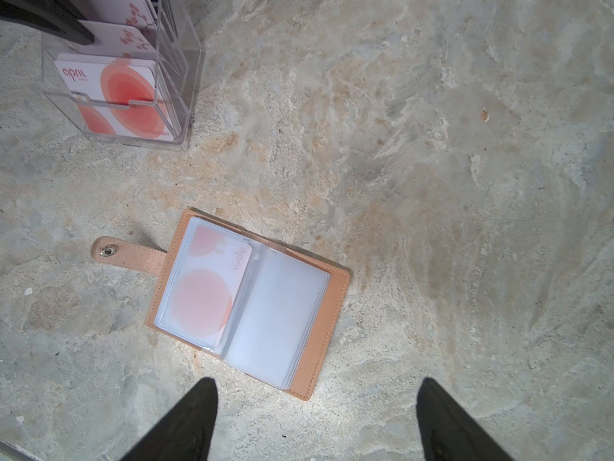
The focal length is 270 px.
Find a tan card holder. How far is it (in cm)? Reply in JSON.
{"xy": [271, 339], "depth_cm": 23.0}
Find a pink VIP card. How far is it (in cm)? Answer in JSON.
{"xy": [212, 256], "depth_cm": 24.0}
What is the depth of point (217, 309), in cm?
23.8
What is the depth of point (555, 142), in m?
0.222
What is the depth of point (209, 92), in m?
0.258
